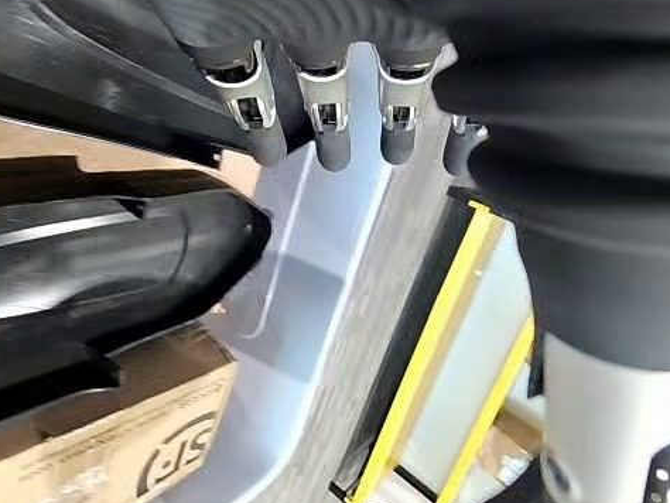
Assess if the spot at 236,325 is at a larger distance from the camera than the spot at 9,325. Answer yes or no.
Yes.

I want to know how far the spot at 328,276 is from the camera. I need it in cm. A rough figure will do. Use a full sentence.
The camera is separated from the spot at 328,276 by 47 centimeters.

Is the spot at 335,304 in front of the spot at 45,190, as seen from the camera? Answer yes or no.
No.

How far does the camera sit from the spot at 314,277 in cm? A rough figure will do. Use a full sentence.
In camera coordinates, the spot at 314,277 has a depth of 47 centimeters.

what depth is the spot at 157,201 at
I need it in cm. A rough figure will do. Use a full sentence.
The spot at 157,201 appears at a camera distance of 33 centimeters.

